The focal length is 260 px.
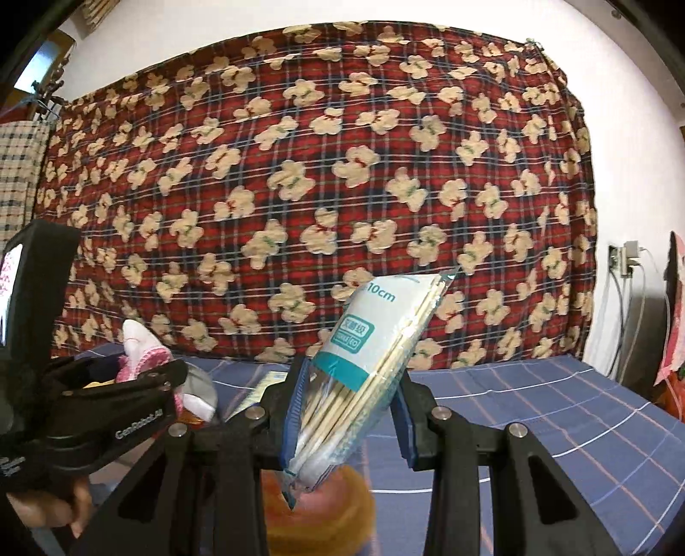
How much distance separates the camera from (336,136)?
393 millimetres

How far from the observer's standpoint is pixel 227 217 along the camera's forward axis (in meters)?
0.406

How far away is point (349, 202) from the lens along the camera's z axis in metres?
0.417

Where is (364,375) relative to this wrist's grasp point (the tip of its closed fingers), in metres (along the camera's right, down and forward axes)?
(0.006, -0.007, -0.035)

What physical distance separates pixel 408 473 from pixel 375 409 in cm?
19.0

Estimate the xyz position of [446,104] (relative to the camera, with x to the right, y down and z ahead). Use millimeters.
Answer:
(192, -362, 376)

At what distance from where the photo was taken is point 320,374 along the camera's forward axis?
0.102 m

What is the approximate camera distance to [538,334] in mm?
475

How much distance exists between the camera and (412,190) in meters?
0.426

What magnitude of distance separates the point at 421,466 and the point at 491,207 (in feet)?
1.685

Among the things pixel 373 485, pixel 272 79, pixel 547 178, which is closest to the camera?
pixel 373 485

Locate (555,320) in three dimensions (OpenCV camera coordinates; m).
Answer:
(0.499, 0.062, 0.475)

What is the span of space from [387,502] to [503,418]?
8.60 inches

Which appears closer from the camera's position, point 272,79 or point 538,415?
point 538,415

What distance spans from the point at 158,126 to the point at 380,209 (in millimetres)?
539

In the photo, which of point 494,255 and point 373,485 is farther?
point 494,255

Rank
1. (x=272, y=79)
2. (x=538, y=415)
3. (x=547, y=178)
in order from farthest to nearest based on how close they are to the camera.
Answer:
(x=547, y=178) → (x=272, y=79) → (x=538, y=415)

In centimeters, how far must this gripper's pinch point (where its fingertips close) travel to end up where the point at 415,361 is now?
39.3

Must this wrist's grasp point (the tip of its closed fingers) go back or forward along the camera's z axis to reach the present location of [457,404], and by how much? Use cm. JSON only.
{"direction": "forward", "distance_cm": 21.8}

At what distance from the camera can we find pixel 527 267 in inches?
17.67

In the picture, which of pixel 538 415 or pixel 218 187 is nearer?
pixel 538 415

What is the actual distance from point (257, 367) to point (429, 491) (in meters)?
0.362

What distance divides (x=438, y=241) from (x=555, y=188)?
36.3 centimetres

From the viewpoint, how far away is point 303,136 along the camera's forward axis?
0.395 meters

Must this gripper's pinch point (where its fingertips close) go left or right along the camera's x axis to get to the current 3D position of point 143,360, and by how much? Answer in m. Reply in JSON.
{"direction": "left", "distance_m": 0.145}

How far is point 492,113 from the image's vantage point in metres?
0.408

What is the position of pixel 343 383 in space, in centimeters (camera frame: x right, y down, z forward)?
(-0.1, 3.3, 9.5)
